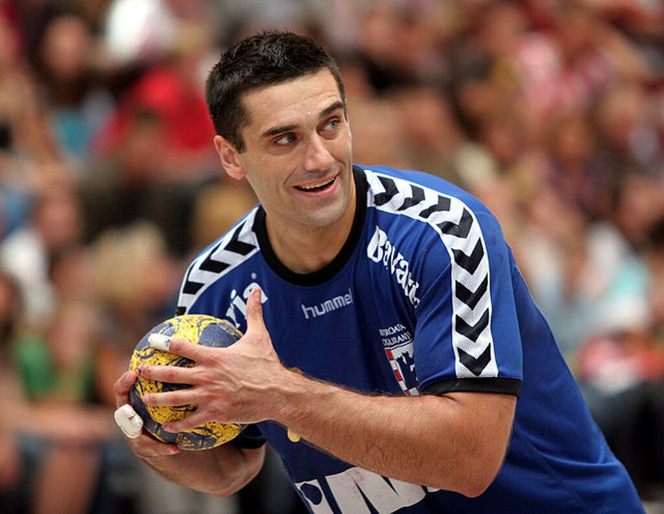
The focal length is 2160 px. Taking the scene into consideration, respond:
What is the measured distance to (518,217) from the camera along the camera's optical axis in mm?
20000

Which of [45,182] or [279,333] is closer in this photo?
[279,333]

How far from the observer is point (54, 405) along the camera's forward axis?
1453 cm

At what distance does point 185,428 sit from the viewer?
6.95 m

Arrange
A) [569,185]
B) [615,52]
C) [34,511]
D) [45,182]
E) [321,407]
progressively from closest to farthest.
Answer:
[321,407] → [34,511] → [45,182] → [569,185] → [615,52]

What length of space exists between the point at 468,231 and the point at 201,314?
1.48m

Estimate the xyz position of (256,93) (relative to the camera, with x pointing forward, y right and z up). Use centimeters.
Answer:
(765, -27, 58)

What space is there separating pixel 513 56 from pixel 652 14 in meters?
5.13

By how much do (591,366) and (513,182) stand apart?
5.30 metres

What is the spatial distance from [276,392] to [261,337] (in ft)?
0.86

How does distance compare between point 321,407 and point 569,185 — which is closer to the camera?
point 321,407

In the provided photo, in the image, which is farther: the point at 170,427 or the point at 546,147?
the point at 546,147

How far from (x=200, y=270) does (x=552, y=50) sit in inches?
729

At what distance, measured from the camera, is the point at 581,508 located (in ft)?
26.4

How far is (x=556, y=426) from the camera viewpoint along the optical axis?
802cm

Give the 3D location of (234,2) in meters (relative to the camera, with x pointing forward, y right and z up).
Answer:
(23.14, -1.04, 2.72)

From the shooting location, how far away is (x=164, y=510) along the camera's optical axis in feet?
48.1

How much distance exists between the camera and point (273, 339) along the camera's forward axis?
820 cm

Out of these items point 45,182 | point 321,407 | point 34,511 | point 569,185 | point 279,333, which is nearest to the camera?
point 321,407

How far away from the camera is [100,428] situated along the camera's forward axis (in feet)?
47.0

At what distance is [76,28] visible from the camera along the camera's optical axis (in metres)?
20.0

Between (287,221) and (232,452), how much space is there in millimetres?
1344

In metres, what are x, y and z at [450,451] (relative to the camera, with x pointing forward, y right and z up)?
(6.83, 0.38, -0.61)
